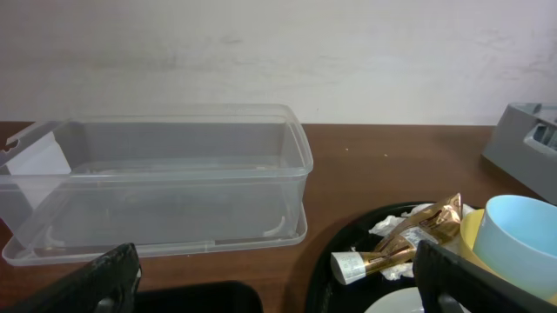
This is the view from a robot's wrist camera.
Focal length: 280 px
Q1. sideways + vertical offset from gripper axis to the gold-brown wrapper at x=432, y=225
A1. Go 16.4 centimetres right and 12.5 centimetres down.

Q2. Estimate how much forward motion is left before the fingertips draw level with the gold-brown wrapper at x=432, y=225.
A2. Looks like 16.7 centimetres.

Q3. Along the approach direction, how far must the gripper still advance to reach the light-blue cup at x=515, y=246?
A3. Approximately 9.7 centimetres.

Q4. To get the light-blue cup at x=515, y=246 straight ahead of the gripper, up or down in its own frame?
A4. Go down.

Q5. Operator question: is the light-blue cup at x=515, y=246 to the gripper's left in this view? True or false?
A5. False

